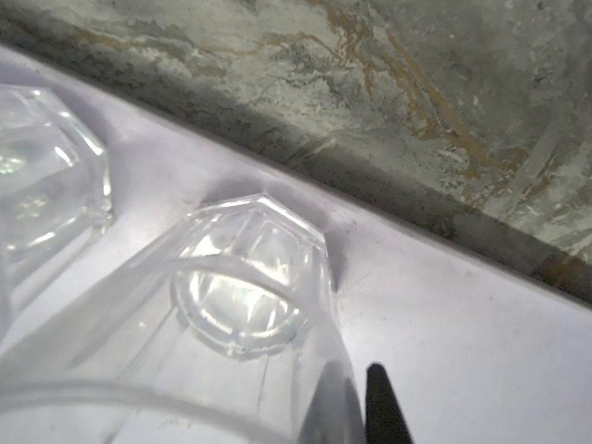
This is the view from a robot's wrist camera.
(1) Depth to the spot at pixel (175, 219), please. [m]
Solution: Maybe 0.144 m.
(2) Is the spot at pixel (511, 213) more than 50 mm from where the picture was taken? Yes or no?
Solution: Yes
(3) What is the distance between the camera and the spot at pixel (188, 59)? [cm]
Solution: About 12.6 cm.
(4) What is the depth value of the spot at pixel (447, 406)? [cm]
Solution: It's about 16.2 cm away.
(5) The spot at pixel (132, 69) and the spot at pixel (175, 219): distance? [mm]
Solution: 50 mm or so.
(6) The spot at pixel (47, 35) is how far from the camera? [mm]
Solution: Depth: 130 mm.
